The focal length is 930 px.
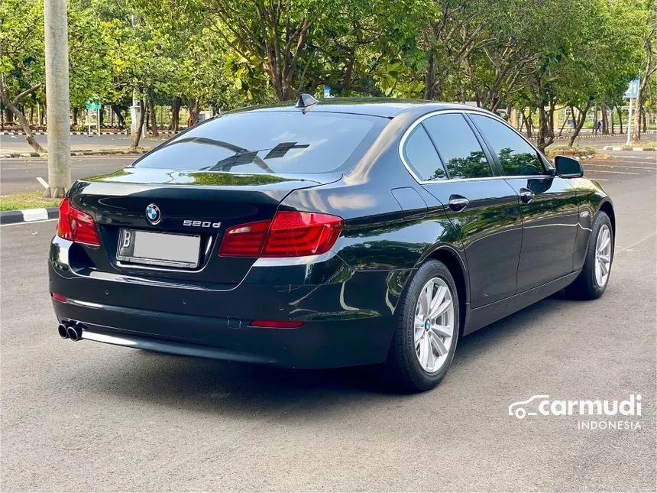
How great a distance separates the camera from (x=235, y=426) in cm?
421

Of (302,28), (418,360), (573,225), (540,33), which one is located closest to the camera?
(418,360)

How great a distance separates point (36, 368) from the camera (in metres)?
5.22

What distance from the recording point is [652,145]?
49312mm

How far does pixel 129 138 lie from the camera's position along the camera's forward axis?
6066 cm

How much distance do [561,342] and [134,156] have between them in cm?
3211

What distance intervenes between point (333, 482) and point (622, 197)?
634 inches

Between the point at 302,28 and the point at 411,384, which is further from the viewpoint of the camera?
the point at 302,28

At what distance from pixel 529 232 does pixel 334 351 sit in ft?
7.08

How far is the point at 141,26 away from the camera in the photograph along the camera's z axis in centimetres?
4491

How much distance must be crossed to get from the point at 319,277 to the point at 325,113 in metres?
1.42

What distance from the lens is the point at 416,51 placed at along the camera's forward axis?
19797 mm

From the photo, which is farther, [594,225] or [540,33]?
[540,33]

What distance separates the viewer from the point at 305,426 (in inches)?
167

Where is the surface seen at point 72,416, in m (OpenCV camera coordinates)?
(-1.20, 0.80, 4.36)

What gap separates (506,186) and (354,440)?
7.58 ft

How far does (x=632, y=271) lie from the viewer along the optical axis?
8789 millimetres

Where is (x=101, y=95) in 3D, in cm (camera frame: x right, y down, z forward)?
(-692, -460, 2831)

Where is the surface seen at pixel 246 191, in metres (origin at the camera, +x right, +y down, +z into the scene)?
(-0.37, -0.25, 4.18)

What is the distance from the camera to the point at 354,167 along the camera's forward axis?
4582mm

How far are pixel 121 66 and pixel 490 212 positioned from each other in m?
26.2

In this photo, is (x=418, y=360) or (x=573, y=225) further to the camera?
(x=573, y=225)

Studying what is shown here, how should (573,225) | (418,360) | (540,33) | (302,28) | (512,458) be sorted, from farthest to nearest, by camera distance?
(540,33), (302,28), (573,225), (418,360), (512,458)
